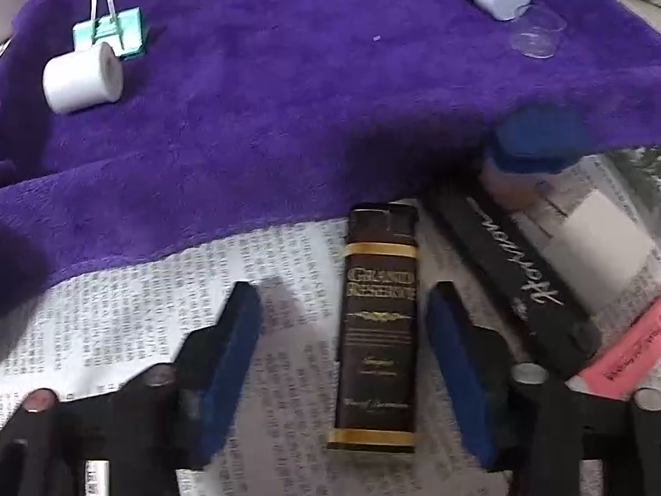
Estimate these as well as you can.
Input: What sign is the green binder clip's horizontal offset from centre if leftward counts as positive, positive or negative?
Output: positive
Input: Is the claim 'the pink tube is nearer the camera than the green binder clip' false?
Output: no
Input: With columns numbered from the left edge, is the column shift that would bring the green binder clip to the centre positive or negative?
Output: positive
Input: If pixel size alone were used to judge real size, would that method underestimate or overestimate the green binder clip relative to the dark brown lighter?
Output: underestimate
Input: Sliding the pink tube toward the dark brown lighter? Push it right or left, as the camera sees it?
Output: left
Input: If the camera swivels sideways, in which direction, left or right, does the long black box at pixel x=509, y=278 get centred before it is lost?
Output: right
